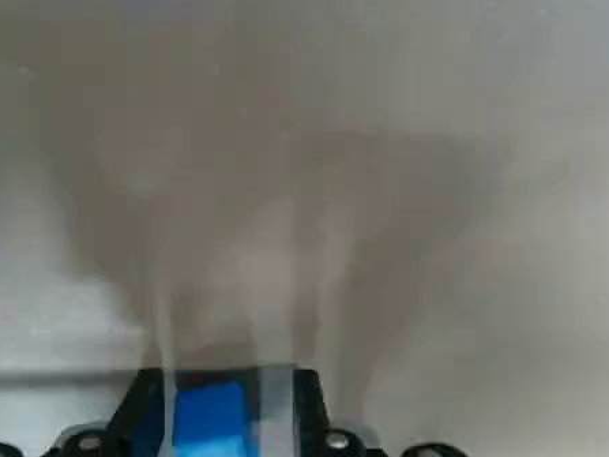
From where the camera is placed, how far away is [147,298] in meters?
0.14

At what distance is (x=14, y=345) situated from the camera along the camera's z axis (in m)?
0.14

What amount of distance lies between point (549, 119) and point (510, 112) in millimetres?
10

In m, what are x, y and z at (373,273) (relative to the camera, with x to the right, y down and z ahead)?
(0.018, 0.012, 0.145)

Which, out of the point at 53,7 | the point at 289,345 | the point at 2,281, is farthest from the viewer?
the point at 289,345

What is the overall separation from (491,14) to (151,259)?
0.10m

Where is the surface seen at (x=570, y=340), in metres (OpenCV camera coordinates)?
(0.080, 0.034, 0.168)

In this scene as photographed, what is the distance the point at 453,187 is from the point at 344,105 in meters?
0.04

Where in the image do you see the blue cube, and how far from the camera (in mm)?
(214, 442), 126 mm

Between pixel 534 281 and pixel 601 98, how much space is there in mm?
52

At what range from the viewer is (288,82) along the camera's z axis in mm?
119

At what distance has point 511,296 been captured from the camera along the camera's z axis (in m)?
0.16

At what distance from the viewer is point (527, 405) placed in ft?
0.58

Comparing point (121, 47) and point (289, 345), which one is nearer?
point (121, 47)

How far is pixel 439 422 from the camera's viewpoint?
174 millimetres

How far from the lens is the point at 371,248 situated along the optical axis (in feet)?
0.46

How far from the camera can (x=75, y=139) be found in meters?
0.12

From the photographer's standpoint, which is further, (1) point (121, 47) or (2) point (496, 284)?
(2) point (496, 284)
